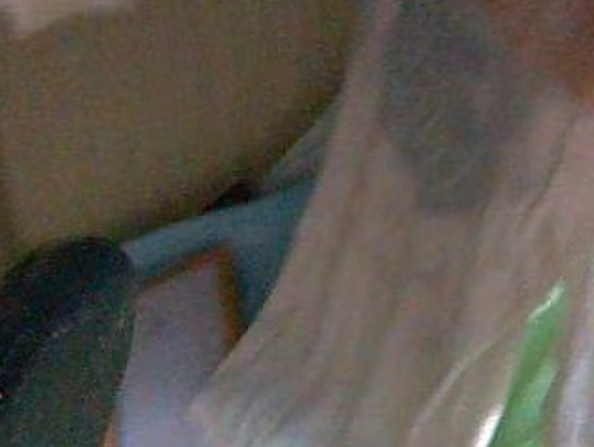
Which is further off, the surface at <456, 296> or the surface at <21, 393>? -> The surface at <456, 296>
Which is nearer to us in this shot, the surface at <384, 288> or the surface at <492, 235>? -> The surface at <492, 235>
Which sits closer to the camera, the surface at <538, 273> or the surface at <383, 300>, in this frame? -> The surface at <538, 273>
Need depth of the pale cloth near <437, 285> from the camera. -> 39.0 centimeters
